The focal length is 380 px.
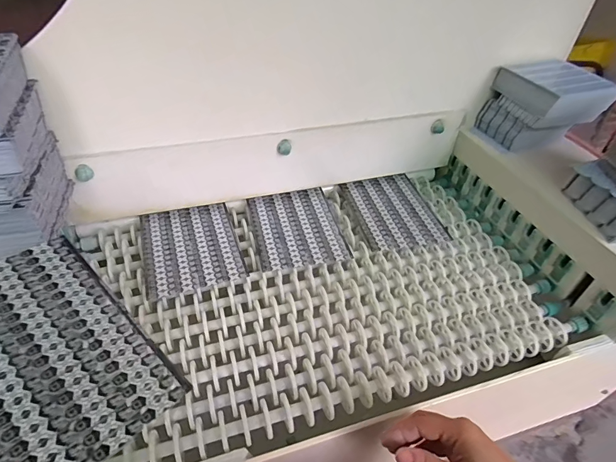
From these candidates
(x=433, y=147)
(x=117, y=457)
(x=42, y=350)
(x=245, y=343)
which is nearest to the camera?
(x=42, y=350)

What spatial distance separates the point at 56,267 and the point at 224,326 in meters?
0.230

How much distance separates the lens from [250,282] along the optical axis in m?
0.564

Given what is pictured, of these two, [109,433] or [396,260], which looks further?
[396,260]

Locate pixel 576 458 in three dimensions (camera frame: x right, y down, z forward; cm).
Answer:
(89.1, 75.7, 129.7)

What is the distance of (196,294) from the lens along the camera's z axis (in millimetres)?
542

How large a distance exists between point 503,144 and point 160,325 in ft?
2.113

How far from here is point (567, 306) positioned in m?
0.584

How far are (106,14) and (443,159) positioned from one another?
0.611 meters

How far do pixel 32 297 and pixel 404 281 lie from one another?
0.475m

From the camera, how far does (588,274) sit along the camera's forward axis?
542mm

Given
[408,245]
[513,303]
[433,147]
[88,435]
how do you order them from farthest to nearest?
[433,147]
[408,245]
[513,303]
[88,435]

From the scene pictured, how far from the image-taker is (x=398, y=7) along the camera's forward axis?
0.629m

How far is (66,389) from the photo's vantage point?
0.862ft

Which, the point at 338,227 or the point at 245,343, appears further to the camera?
the point at 338,227

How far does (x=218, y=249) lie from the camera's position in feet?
1.957

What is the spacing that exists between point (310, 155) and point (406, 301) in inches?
11.71

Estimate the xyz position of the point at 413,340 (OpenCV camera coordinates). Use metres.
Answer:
(0.140, 0.145, 0.511)

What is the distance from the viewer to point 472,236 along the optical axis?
0.665 meters

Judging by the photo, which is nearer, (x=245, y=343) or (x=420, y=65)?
(x=245, y=343)

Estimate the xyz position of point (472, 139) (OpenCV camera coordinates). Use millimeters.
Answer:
(302, -168, 713)

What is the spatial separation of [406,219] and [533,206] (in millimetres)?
193

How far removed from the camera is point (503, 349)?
20.10 inches
